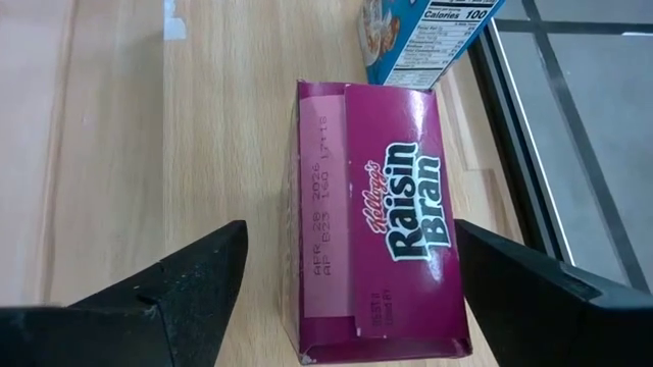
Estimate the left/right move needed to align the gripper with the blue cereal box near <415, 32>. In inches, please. 1.5 to the right
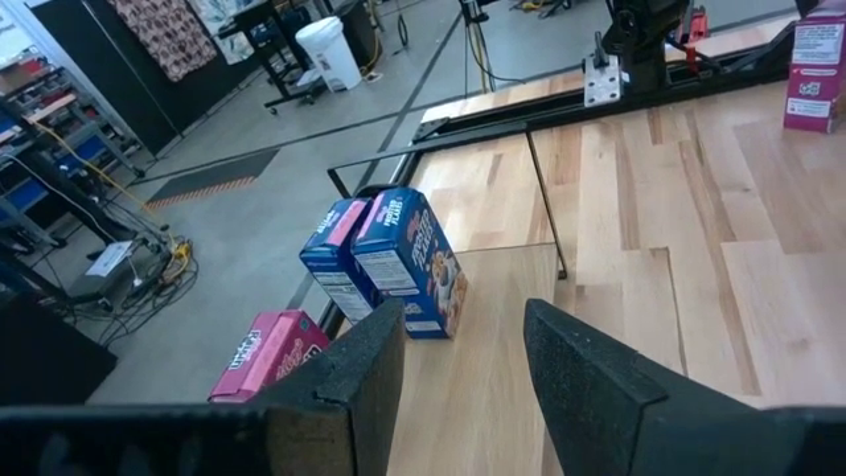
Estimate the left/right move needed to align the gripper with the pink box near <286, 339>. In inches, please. 4.1 to the left
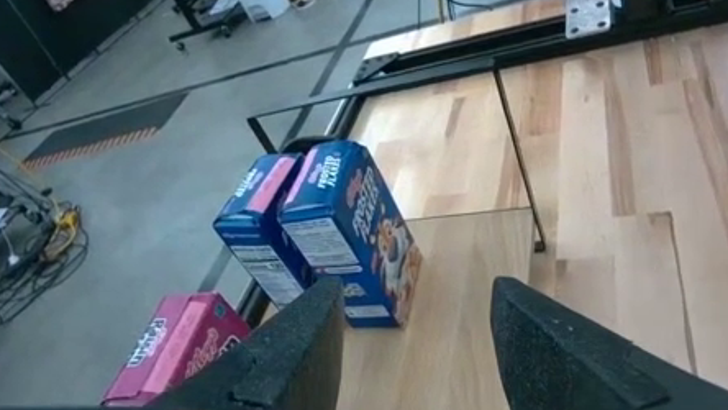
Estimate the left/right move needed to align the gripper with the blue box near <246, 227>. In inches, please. 3.6 to the left
